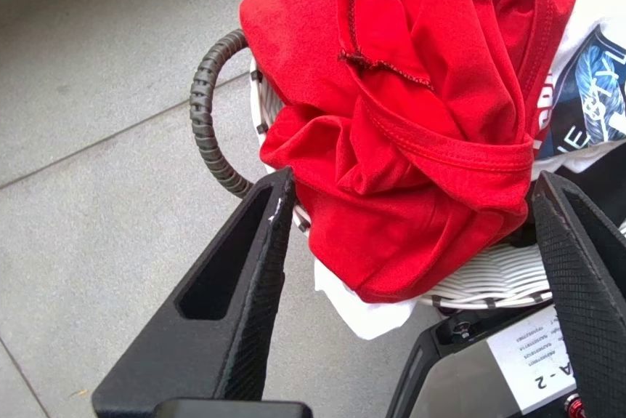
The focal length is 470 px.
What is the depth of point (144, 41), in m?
0.67
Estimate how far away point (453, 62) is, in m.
0.26
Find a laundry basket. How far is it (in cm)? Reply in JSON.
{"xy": [500, 282], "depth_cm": 38.3}
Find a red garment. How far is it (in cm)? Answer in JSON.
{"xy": [403, 29], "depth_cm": 27.6}
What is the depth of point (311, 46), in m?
0.29
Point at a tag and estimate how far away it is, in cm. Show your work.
Pixel: (529, 347)
Edges: (518, 322), (556, 398)
Apparent size = sqrt((556 - 518)**2 + (398 - 322)**2) = 85 px
Actual size ~ 8.9 cm
Distance from the camera = focal length * actual size / apparent size = 470 * 8.9 / 85 = 49.2 cm
